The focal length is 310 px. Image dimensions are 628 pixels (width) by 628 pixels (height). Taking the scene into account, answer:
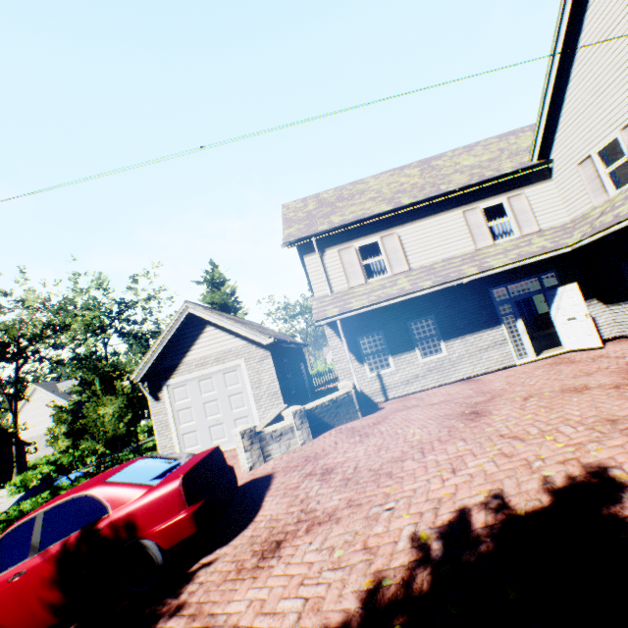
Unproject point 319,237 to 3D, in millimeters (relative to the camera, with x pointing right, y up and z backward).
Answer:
(216, 3048, -12586)

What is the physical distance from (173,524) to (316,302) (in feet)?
29.0

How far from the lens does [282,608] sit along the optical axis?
2.80 m

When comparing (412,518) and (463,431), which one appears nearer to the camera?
(412,518)

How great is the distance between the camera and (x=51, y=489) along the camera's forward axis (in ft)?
38.5

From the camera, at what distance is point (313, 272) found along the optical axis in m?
12.6

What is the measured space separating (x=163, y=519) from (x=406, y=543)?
3.09m

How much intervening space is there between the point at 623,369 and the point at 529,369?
10.1 feet

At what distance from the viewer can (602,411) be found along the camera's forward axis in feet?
15.6

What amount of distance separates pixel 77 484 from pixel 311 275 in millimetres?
11869

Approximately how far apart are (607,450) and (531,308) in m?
20.6

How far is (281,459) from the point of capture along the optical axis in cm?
712

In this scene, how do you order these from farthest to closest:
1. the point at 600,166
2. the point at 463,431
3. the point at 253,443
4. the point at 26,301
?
the point at 26,301 > the point at 600,166 > the point at 253,443 > the point at 463,431

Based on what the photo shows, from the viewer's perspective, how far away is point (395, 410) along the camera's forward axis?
30.5ft

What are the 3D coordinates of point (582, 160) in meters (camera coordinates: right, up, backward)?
(9.03, 5.17, -10.56)

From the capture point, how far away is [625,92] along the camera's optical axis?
8.70 m

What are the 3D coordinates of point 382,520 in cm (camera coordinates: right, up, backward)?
(77, -234, -356)

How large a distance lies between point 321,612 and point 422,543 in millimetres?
1091

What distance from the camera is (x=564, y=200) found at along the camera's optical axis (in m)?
11.8

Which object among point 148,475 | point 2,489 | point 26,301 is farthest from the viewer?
point 2,489

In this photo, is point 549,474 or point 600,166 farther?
point 600,166

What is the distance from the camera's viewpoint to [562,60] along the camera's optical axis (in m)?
10.1

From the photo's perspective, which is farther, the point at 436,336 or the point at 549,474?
the point at 436,336
